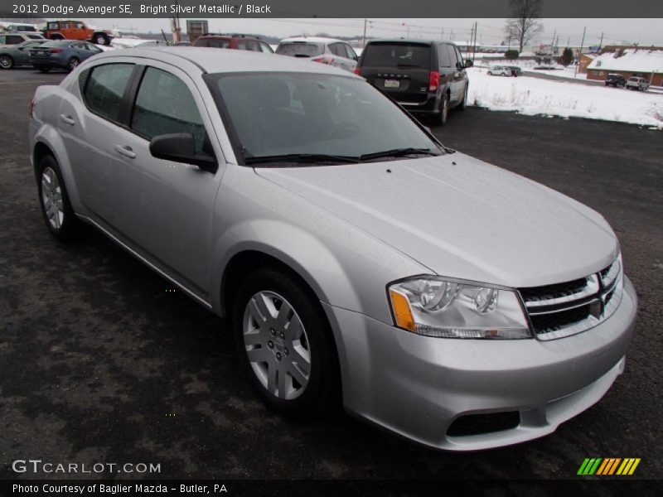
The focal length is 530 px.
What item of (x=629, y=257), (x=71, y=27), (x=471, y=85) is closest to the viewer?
(x=629, y=257)

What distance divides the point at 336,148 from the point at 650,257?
3213 millimetres

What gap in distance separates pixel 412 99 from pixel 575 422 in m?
8.86

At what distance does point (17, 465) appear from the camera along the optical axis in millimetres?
2135

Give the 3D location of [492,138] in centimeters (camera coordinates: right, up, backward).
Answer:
(308, 210, -1019)

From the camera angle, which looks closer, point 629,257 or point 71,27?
point 629,257

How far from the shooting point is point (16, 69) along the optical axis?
2506 cm

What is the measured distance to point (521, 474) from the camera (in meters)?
2.22

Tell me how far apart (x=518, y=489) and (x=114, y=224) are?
282cm

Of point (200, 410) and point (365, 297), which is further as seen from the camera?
point (200, 410)

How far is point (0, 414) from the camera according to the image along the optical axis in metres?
2.42

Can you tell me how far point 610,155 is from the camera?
357 inches

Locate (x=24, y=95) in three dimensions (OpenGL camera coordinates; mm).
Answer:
(-8291, 4129, -14383)

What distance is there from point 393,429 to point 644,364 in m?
1.84

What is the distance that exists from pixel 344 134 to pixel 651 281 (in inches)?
108

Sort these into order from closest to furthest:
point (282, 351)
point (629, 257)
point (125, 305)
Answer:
point (282, 351) < point (125, 305) < point (629, 257)

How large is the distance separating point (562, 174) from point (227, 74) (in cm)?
595

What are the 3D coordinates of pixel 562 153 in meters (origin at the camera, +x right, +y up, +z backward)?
(3.91, 1.61, -9.02)

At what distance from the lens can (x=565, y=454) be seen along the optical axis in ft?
7.66

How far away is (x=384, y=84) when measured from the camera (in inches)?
418

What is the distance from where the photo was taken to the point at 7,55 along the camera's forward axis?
2417 cm

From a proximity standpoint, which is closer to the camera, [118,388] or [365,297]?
[365,297]

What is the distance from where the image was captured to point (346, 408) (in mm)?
2146
